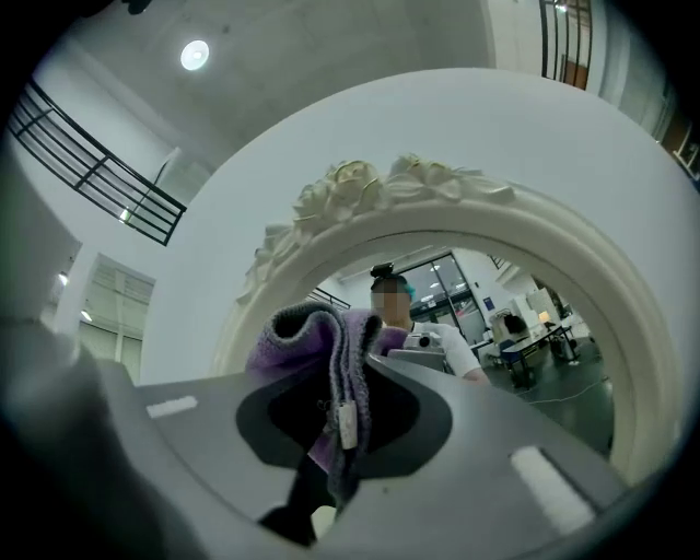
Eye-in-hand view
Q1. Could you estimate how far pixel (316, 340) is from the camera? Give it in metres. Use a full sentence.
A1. In this image, the depth of pixel (316, 340) is roughly 0.096 m.

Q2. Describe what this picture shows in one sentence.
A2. A gripper holds a purple and grey cloth in front of a mirror with an ornate cream frame, which reflects a person and a room with desks.

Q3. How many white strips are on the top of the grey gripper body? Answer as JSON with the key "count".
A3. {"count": 2}

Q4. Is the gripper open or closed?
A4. The gripper is closed, pinching what it holds.

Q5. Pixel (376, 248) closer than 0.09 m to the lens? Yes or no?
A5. No

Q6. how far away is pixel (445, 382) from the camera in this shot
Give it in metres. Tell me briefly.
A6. Measured from the camera, pixel (445, 382) is 0.065 m away.

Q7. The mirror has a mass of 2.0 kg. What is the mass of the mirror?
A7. 2.0 kg

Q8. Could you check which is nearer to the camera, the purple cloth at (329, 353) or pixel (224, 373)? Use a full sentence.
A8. Between the purple cloth at (329, 353) and pixel (224, 373), the one more in the foreground is the purple cloth at (329, 353).

